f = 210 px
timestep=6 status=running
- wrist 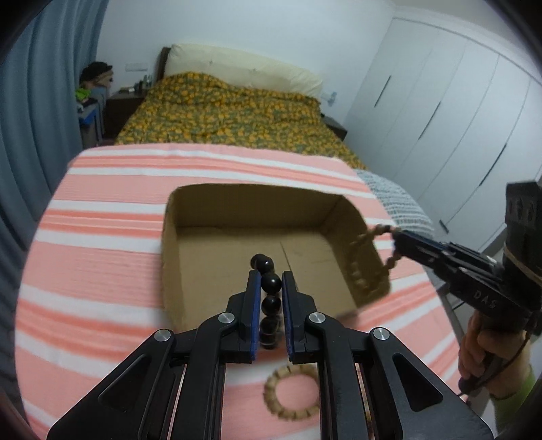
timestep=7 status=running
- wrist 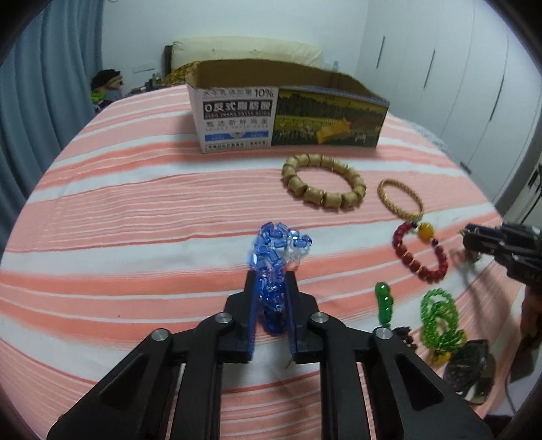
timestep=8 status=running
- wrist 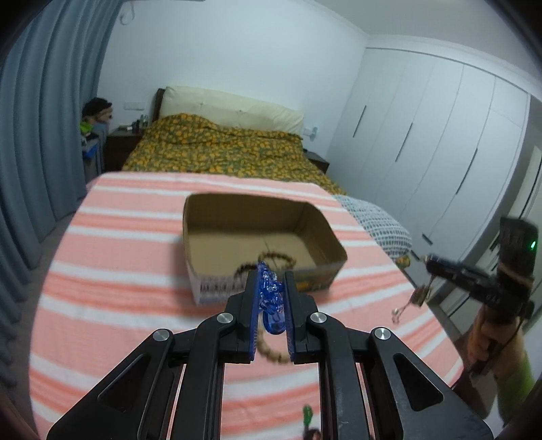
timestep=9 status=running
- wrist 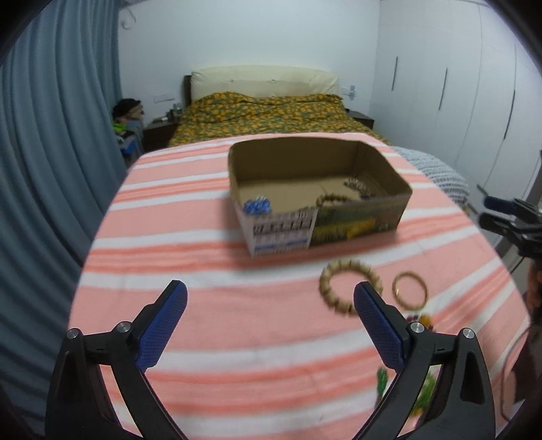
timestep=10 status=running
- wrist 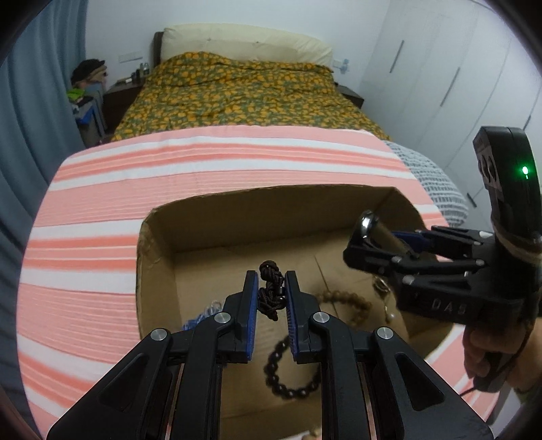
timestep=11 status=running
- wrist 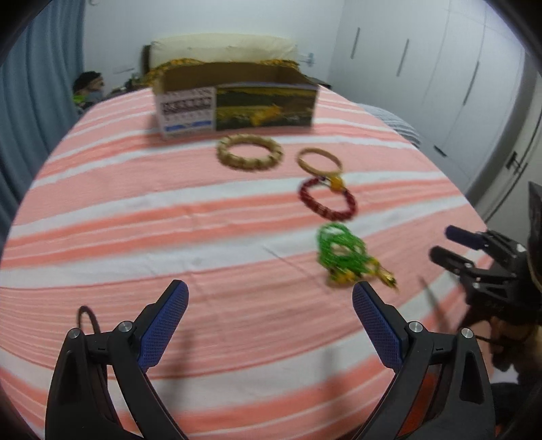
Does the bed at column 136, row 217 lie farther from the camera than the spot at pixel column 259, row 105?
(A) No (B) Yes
A

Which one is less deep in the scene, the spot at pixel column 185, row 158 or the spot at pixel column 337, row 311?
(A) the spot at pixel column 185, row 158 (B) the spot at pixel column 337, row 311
B

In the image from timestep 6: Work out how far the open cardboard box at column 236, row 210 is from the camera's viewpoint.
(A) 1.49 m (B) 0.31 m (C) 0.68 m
B

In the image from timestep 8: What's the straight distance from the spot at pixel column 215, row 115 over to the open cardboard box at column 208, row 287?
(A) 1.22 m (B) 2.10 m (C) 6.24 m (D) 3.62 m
B

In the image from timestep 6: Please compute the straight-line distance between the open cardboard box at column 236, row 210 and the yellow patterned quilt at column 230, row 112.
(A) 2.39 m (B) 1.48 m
B

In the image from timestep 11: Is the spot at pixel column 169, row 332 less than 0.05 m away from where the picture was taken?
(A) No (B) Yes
A

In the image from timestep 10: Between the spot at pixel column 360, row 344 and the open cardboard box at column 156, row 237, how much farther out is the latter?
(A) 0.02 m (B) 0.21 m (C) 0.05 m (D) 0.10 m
D

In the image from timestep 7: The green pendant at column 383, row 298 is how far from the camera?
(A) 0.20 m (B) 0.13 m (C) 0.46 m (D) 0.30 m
B

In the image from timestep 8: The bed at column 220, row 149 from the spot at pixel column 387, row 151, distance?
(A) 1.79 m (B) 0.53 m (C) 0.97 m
A

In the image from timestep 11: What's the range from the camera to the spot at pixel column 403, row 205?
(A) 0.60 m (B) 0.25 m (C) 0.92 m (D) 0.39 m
B

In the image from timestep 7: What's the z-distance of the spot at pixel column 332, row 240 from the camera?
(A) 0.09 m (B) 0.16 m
B

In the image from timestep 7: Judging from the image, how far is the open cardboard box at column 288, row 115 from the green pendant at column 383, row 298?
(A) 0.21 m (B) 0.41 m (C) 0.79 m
A

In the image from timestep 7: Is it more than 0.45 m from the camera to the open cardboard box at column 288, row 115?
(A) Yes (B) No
B

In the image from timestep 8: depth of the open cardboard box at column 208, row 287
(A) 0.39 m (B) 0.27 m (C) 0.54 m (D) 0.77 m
B

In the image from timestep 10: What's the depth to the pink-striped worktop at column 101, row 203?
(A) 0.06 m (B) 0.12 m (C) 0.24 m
C

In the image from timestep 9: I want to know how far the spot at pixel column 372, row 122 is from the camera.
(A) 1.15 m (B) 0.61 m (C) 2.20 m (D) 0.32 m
C

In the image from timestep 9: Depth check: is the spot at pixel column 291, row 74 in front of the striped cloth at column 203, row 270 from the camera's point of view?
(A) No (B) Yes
A

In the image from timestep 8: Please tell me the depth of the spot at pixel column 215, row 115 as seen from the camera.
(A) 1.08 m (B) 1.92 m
B

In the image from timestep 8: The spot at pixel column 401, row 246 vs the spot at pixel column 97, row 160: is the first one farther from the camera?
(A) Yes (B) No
B

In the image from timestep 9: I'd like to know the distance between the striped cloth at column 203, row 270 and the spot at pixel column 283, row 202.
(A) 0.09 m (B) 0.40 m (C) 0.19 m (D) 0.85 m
C

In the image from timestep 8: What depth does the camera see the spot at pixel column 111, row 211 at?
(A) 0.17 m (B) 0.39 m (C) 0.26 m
B

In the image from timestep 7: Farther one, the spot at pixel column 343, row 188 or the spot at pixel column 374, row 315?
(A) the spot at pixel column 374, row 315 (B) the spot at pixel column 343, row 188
B

